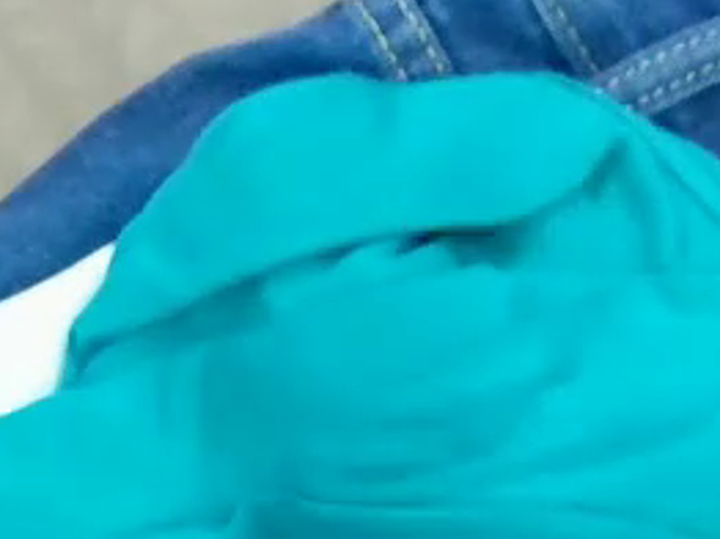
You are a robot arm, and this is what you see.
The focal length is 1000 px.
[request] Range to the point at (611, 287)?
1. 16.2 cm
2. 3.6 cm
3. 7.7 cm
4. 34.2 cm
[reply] 1. 16.2 cm
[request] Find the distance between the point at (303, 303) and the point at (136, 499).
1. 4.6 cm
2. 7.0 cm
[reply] 1. 4.6 cm
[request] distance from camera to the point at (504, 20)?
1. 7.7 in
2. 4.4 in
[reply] 1. 7.7 in
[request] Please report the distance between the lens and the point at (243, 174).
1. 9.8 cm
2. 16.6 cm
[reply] 2. 16.6 cm
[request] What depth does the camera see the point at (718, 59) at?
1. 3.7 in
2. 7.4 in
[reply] 2. 7.4 in
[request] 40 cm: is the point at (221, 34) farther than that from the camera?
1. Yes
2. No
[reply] 2. No
